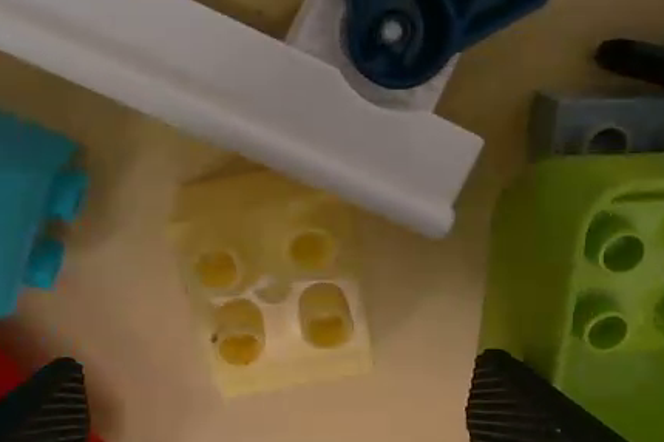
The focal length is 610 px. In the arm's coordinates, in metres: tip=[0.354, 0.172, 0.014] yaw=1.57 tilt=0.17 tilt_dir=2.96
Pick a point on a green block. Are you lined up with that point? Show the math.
Green block: pixel (652, 302)
Going straight down, the gripper lands at: (276, 310)
Error right in the image ~ 0.056 m
Error up in the image ~ 0.015 m
Image right, in the arm's axes = (cos(yaw), sin(yaw)) = (cos(1.57), sin(1.57)) = (0.001, 1.000)
Image up, in the arm's axes = (-sin(yaw), cos(yaw)) = (-1.000, 0.001)
Move = error right * image right + error up * image up = 0.056 * (0.001, 1.000) + 0.015 * (-1.000, 0.001) = (-0.015, 0.056) m
Target = tip + move = (0.354, 0.172) + (-0.015, 0.056) = (0.339, 0.228) m
Length of the move = sqrt((-0.015)**2 + 0.056**2) = 0.058 m
Lined up (within 0.02 m)? 0.058 >= 0.02, so no
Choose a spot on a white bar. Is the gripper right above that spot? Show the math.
White bar: pixel (124, 71)
Going straight down, the gripper lands at: (276, 310)
Error right in the image ~ -0.020 m
Error up in the image ~ 0.050 m
Image right, in the arm's axes = (cos(yaw), sin(yaw)) = (cos(1.57), sin(1.57)) = (0.001, 1.000)
Image up, in the arm's axes = (-sin(yaw), cos(yaw)) = (-1.000, 0.001)
Move = error right * image right + error up * image up = -0.020 * (0.001, 1.000) + 0.050 * (-1.000, 0.001) = (-0.050, -0.020) m
Target = tip + move = (0.354, 0.172) + (-0.050, -0.020) = (0.304, 0.152) m
Length of the move = sqrt((-0.050)**2 + (-0.020)**2) = 0.054 m
Lined up (within 0.02 m)? 0.054 >= 0.02, so no
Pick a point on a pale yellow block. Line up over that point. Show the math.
Pale yellow block: pixel (272, 278)
Going straight down, the gripper lands at: (276, 310)
Error right in the image ~ 0.000 m
Error up in the image ~ 0.007 m
Image right, in the arm's axes = (cos(yaw), sin(yaw)) = (cos(1.57), sin(1.57)) = (0.001, 1.000)
Image up, in the arm's axes = (-sin(yaw), cos(yaw)) = (-1.000, 0.001)
Move = error right * image right + error up * image up = 0.000 * (0.001, 1.000) + 0.007 * (-1.000, 0.001) = (-0.007, 0.000) m
Target = tip + move = (0.354, 0.172) + (-0.007, 0.000) = (0.347, 0.172) m
Length of the move = sqrt((-0.007)**2 + 0.000**2) = 0.007 m
Lined up already (within 0.02 m)? 0.007 < 0.02, so yes
